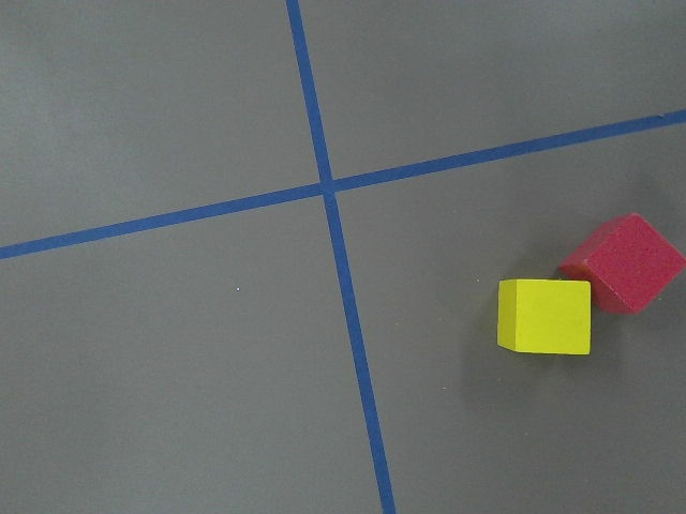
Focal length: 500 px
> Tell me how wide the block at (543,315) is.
2.5 inches
